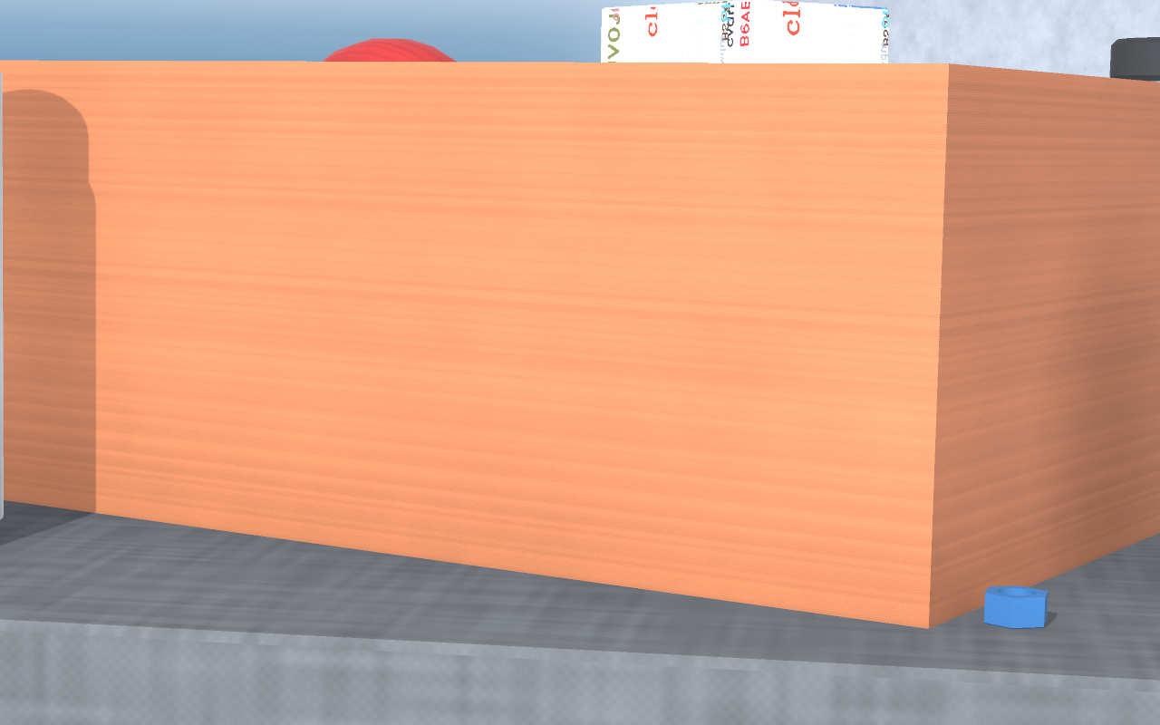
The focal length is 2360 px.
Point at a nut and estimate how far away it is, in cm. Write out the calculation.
Pixel: (1016, 607)
Edges: (984, 605), (1047, 608)
Span in pixels = sqrt((1047 - 984)**2 + (608 - 605)**2) = 63 px
Physical span ~ 1.3 cm
Depth = focal length * physical span / span in pixels = 2360 * 1.3 / 63 = 48.7 cm
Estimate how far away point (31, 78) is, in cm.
63.2
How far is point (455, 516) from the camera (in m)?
0.57
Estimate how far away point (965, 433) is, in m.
0.52
